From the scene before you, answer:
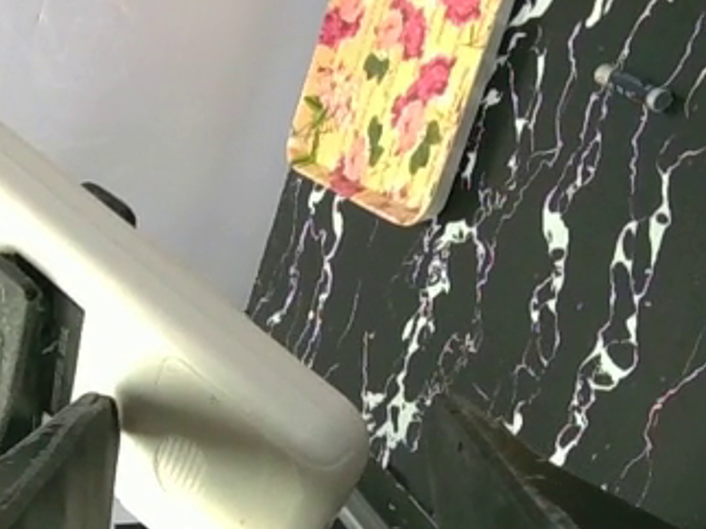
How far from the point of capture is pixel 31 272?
144mm

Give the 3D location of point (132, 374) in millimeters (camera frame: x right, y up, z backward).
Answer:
(-37, -19, -142)

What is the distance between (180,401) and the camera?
13.8 cm

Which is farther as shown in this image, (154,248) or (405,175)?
(405,175)

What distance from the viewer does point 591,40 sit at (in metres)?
0.444

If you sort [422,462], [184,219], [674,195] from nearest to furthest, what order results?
[674,195], [422,462], [184,219]

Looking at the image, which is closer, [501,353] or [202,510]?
[202,510]

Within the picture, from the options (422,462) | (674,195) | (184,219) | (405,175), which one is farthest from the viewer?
(184,219)

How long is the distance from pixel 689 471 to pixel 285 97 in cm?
47.1

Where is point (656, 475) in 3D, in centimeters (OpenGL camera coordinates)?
(12.6, -8.8, -36.2)

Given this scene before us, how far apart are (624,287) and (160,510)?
0.951ft

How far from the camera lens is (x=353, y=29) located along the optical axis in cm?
64.8

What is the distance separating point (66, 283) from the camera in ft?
0.460

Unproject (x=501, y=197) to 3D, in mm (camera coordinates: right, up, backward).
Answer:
(81, 36, -479)

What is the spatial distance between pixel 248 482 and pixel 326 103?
55.2cm

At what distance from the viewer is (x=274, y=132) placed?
2.379 feet

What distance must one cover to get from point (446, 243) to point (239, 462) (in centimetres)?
38.7

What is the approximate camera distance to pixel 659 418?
36.7 cm

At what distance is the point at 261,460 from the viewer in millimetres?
133

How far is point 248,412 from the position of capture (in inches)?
5.15

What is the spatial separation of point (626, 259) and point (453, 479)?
0.969ft

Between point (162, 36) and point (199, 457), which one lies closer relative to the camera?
point (199, 457)

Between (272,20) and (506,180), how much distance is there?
29.9 centimetres
